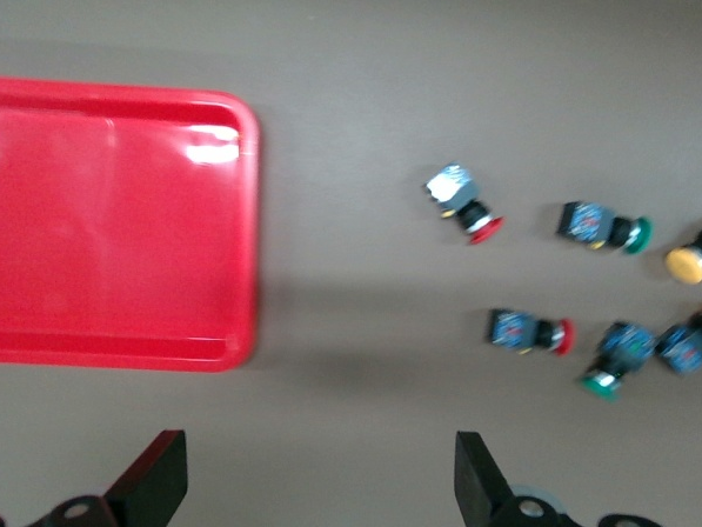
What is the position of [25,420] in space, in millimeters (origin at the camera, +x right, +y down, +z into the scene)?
(-340, 164, 469)

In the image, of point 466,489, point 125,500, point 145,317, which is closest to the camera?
point 125,500

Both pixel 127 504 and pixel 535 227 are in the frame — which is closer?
pixel 127 504

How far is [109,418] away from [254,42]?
1.333ft

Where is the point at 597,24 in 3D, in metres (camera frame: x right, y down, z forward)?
(0.238, -0.231, 0.439)

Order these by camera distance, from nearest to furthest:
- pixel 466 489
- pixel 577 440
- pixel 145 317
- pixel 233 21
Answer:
pixel 466 489
pixel 233 21
pixel 145 317
pixel 577 440

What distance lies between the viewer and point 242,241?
42.6cm

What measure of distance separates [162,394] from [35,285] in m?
0.167

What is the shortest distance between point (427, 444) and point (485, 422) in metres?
0.066

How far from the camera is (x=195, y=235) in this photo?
0.451 m

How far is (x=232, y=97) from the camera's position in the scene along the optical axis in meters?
0.411

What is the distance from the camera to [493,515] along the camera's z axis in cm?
10.9

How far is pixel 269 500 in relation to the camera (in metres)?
0.487

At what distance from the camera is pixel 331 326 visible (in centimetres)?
46.7

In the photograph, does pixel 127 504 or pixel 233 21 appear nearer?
pixel 127 504

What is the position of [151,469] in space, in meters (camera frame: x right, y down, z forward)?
(-0.054, 0.056, 0.122)

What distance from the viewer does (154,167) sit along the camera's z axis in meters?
0.442

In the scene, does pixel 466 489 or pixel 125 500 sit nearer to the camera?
pixel 125 500

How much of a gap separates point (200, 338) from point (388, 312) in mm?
193

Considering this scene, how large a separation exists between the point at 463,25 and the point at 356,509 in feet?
1.674

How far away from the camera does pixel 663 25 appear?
0.441m

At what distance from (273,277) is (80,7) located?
1.012 feet

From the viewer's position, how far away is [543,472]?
494 mm
